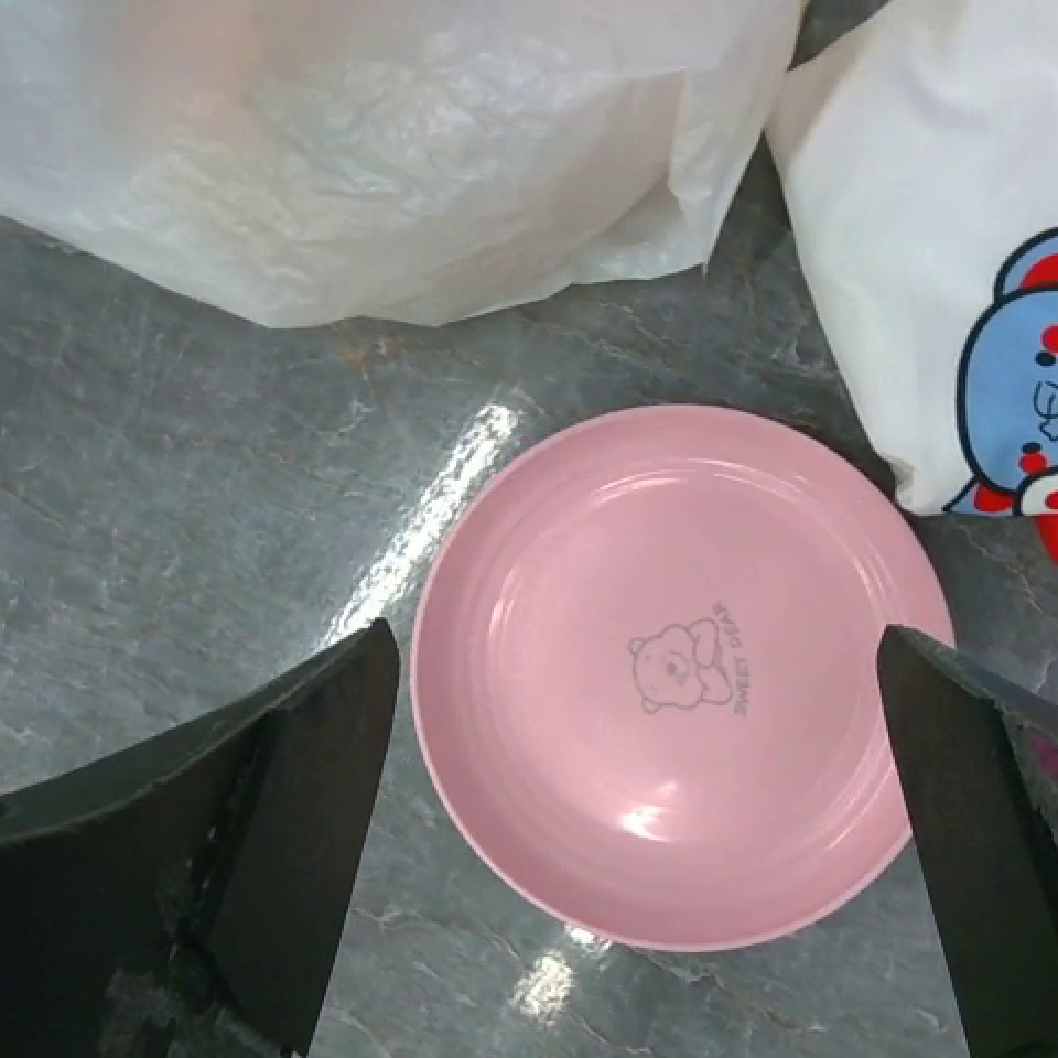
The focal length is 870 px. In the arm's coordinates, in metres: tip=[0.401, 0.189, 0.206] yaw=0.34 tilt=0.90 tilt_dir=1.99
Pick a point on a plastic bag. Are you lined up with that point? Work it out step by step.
Plastic bag: pixel (296, 164)
Where the gripper would land if lowered vertically: (692, 596)
Offset right in the image ~ -0.112 m
Offset up in the image ~ 0.135 m
Image right, in the arm's axes = (cos(yaw), sin(yaw)) = (cos(0.34), sin(0.34)) = (0.943, 0.333)
Image up, in the arm's axes = (-sin(yaw), cos(yaw)) = (-0.333, 0.943)
Move = offset right * image right + offset up * image up = -0.112 * (0.943, 0.333) + 0.135 * (-0.333, 0.943) = (-0.151, 0.090) m
Goal = tip + move = (0.401, 0.189) + (-0.151, 0.090) = (0.250, 0.279) m
Length of the move = sqrt((-0.151)**2 + 0.090**2) = 0.176 m
Lined up (within 0.02 m)? 0.176 >= 0.02, so no
